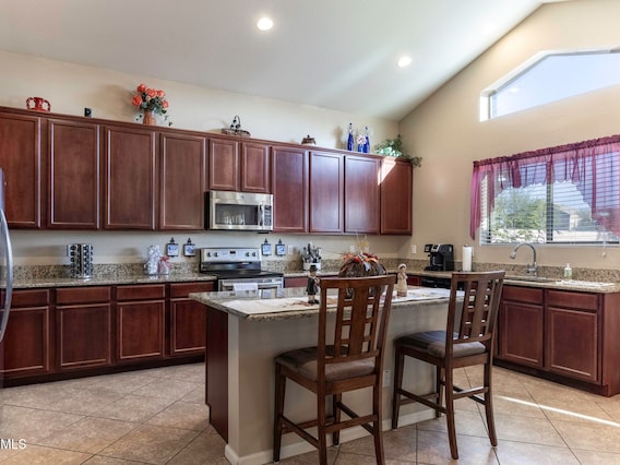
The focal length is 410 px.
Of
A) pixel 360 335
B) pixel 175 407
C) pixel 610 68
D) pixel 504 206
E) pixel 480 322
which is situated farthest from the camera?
pixel 504 206

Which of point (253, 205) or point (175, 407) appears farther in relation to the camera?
point (253, 205)

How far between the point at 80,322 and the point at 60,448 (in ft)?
4.77

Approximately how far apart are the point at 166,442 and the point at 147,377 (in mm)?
1390

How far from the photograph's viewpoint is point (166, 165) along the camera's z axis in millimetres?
4375

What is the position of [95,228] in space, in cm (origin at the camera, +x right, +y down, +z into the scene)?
(-213, -4, 404)

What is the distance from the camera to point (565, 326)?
373 cm

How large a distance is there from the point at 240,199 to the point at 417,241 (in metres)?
2.74

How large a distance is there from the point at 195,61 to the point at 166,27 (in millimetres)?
560

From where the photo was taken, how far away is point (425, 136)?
5934mm

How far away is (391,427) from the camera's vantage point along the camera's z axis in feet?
9.26

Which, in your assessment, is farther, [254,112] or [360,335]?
[254,112]

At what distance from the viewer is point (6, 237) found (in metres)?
2.66

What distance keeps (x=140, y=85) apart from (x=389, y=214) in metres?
3.57

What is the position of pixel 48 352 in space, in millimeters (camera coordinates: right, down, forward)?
(-2303, 1053, 3584)

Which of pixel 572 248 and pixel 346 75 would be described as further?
pixel 346 75

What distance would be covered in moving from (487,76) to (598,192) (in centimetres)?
193

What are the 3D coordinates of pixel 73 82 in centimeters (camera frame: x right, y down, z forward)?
(-244, -155, 421)

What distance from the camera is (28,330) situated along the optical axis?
3.52 m

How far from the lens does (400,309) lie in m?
2.85

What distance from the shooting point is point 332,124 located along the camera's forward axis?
5.80 meters

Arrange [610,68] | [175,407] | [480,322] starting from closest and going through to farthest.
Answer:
[480,322], [175,407], [610,68]

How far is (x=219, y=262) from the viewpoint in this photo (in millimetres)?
4885
